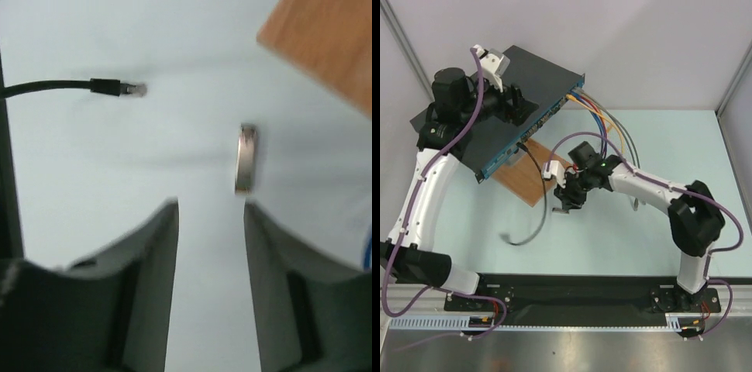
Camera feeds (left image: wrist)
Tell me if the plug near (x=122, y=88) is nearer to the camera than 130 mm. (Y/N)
N
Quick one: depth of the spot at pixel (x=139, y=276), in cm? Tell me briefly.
From the viewpoint of this photo, the spot at pixel (x=139, y=276) is 6.6 cm away.
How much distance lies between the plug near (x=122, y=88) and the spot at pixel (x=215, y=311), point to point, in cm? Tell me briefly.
The 3D distance between the plug near (x=122, y=88) and the spot at pixel (x=215, y=311) comes to 21.8 cm.
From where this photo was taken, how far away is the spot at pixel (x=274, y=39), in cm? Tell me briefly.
The spot at pixel (x=274, y=39) appears at a camera distance of 23.8 cm.
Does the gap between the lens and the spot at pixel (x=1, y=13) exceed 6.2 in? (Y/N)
Y
